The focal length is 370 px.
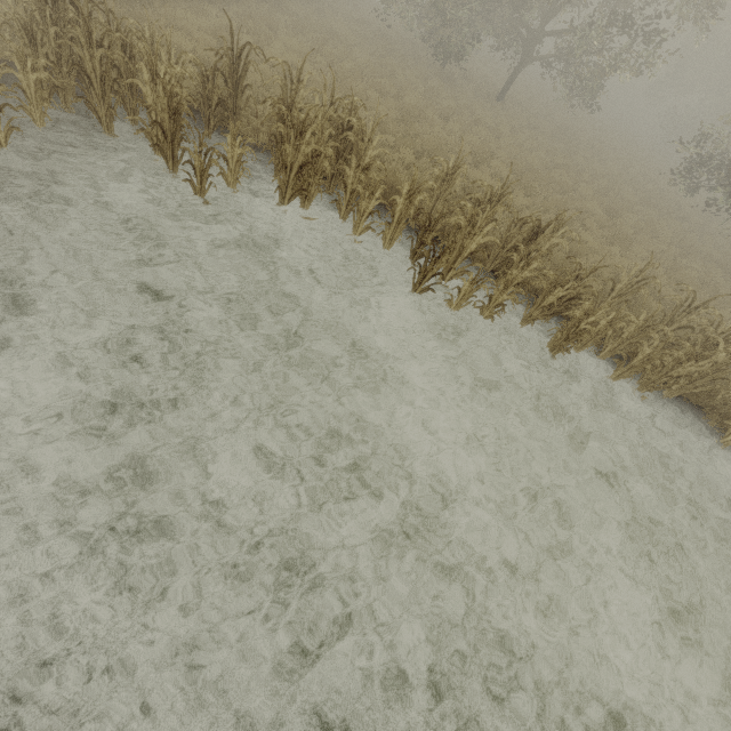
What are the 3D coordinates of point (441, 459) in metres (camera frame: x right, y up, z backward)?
(1.08, -1.34, -5.21)

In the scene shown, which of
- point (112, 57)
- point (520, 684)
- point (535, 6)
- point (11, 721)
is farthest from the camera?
point (535, 6)

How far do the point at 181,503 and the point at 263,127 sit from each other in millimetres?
9137

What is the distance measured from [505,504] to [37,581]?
16.8ft

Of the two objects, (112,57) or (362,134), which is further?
(362,134)

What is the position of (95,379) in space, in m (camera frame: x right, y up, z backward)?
(-3.02, -0.16, -4.09)

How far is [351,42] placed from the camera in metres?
17.1

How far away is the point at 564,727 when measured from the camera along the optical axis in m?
3.78

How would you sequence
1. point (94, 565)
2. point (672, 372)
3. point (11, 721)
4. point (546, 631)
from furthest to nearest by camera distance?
point (672, 372), point (546, 631), point (94, 565), point (11, 721)

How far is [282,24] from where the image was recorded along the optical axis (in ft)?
48.9

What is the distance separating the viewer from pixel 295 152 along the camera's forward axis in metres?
6.48

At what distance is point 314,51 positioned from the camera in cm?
1388

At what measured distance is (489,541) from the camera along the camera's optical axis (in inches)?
185

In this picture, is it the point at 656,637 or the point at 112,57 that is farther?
the point at 112,57

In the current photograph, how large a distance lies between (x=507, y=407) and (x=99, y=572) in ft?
19.0

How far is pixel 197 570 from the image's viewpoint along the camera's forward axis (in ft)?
11.2

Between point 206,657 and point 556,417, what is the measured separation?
20.0ft

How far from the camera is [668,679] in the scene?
4.46m

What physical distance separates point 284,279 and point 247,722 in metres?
5.45

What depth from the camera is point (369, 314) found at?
645cm

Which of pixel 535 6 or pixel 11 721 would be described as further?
pixel 535 6

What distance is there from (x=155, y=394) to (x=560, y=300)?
6991 mm
